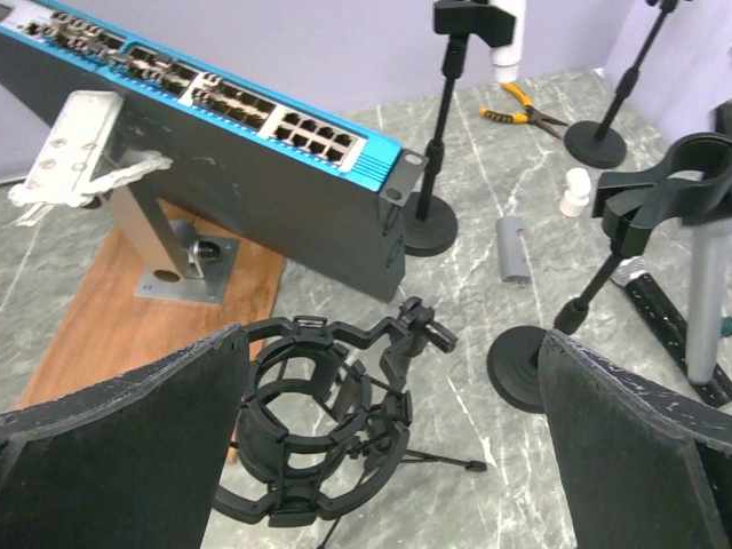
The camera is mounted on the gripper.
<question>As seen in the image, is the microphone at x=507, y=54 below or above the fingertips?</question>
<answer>above</answer>
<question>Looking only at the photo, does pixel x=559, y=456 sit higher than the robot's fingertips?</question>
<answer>no</answer>
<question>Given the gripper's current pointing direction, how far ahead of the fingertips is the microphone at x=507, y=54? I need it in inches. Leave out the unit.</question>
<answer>14.9</answer>
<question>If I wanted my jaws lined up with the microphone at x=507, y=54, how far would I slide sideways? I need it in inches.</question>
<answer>right 3.6</answer>
